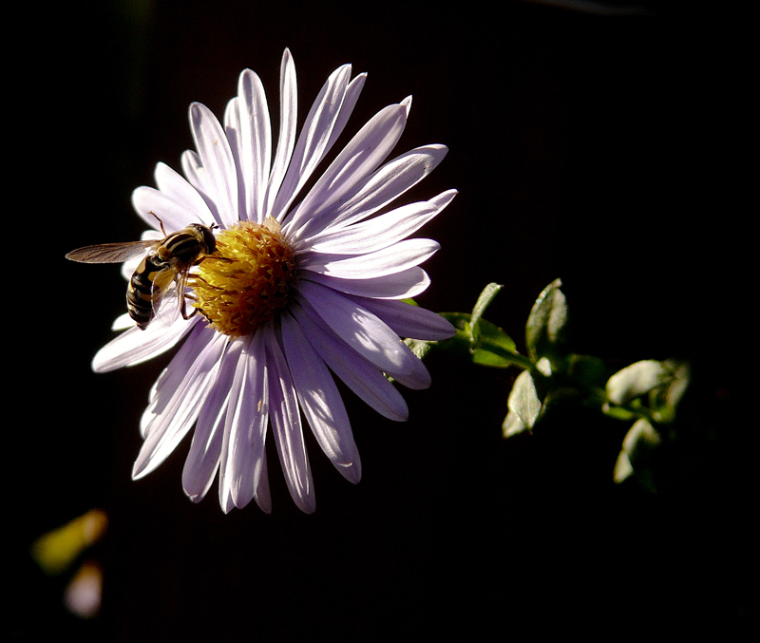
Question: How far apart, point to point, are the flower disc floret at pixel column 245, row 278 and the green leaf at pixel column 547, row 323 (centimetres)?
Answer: 3.0 cm

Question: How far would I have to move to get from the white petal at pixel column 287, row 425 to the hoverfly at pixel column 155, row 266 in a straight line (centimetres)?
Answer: 2.1 cm

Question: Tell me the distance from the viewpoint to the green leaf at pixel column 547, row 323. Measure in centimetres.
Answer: 7.2 cm

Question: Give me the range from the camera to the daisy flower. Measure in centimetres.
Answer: 8.0 cm

